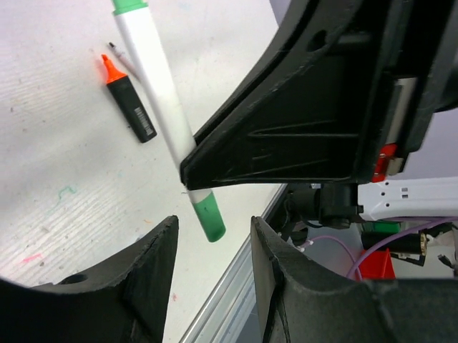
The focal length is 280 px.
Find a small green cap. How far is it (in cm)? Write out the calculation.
Pixel: (207, 211)
Opposite edges: (200, 222), (220, 214)
Span in pixels = √((220 - 200)² + (222 - 214)²) = 22 px
True span ≈ 1.2 cm
Distance from the camera = focal length · true span / span in pixels = 280 · 1.2 / 22 = 15.3 cm
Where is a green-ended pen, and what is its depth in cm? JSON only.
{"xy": [132, 14], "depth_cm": 9.6}
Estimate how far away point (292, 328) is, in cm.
6.4
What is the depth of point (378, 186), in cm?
45.1
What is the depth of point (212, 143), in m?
0.120
